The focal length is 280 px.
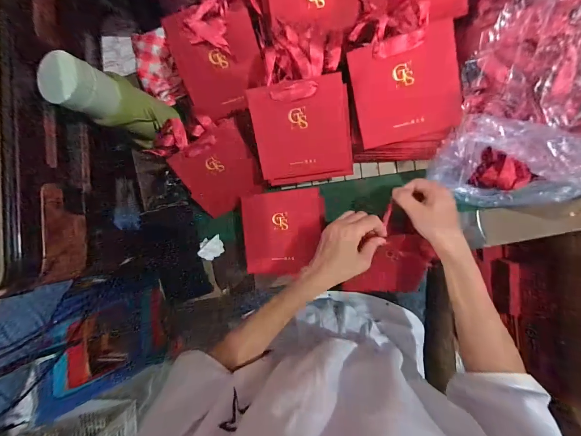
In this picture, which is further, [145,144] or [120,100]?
[145,144]

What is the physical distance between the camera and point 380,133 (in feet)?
1.368

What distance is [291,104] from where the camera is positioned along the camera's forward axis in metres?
0.406

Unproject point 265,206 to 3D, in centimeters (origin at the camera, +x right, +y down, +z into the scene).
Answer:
(-4.4, -2.0, 48.3)

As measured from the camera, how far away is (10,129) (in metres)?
0.343

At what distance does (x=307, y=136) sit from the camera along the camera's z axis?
0.425 metres

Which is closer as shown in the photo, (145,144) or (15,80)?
(15,80)

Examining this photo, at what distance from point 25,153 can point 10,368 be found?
41.5 centimetres

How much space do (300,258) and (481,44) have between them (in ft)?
1.349

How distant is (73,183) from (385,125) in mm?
478

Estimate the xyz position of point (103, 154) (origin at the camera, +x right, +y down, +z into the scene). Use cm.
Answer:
(-32.4, -11.0, 47.6)

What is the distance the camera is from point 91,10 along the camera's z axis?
1.543 ft

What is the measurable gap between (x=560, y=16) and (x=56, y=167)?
2.264 ft

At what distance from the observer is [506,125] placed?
1.197 ft

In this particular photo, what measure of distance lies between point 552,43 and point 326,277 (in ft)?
1.361

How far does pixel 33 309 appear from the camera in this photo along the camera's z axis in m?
0.554

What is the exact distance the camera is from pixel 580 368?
628 mm

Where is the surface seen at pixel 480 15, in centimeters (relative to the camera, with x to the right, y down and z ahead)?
(26.8, -28.6, 39.0)

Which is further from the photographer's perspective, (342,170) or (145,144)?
(145,144)

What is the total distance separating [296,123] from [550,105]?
1.116 ft

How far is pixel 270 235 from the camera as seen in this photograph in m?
0.489
